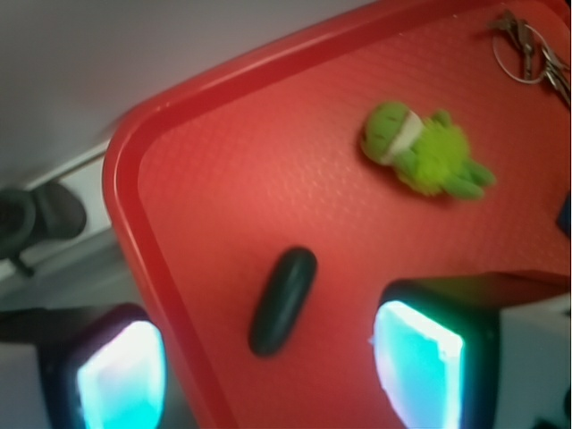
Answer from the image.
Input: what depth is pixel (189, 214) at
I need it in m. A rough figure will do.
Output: Roughly 0.19 meters.
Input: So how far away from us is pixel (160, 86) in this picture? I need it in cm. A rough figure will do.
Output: About 17 centimeters from the camera.
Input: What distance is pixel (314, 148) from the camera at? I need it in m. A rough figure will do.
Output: Close to 0.19 meters.
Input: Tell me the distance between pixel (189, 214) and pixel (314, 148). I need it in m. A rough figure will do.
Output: roughly 0.09 meters
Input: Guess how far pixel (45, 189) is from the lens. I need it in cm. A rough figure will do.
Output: Close to 17 centimeters.
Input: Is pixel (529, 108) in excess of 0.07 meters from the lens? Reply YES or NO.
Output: YES.
